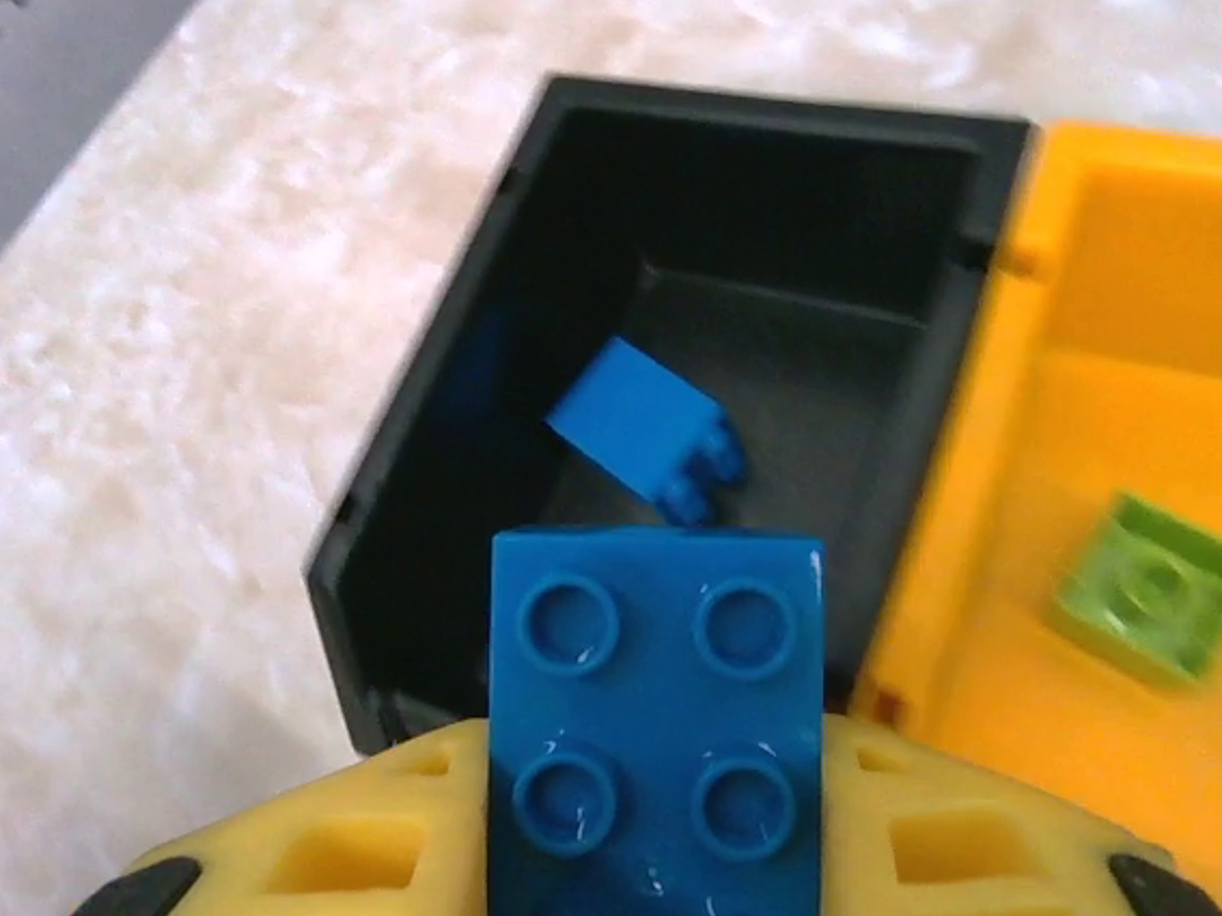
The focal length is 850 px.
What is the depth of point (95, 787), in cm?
28.0
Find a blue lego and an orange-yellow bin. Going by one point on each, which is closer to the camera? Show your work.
Blue lego: at (656, 651), depth ≈ 7.3 cm
Orange-yellow bin: at (1141, 356), depth ≈ 21.7 cm
Comparison: 7.3 < 21.7
Closer to the camera: blue lego
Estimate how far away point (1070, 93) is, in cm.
26.0
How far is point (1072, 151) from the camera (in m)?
0.17
